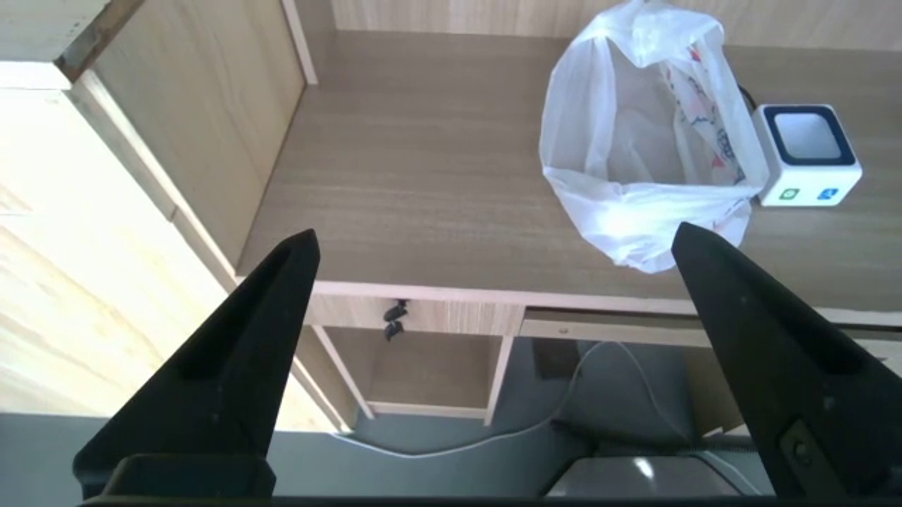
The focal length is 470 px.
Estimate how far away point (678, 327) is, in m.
0.565
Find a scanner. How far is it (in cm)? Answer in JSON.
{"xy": [806, 155], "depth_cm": 52.0}
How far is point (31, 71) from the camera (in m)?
0.270
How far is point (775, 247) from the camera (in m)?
0.523
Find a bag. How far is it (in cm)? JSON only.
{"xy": [649, 142], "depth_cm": 58.9}
